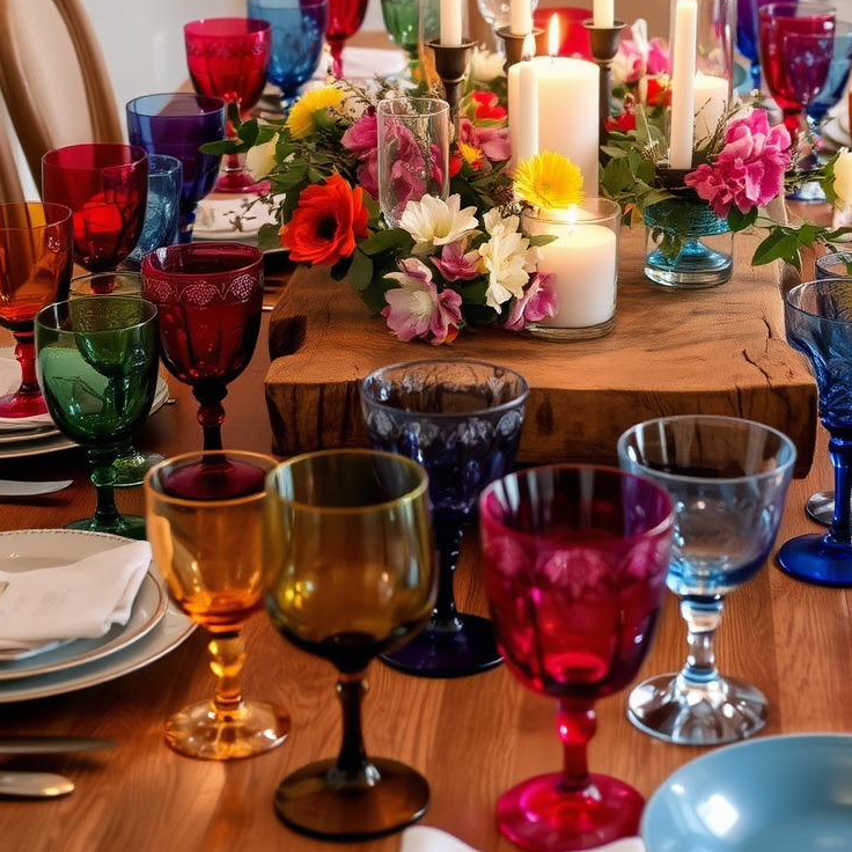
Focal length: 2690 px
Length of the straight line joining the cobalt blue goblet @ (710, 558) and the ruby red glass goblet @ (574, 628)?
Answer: 10 cm
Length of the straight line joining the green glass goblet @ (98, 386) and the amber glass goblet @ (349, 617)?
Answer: 29 cm
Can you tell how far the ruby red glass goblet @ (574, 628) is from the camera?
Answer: 120 cm
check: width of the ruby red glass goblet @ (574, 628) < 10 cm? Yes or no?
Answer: Yes
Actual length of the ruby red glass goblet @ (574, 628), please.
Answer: 17 cm
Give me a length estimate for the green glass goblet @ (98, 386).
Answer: 13 cm
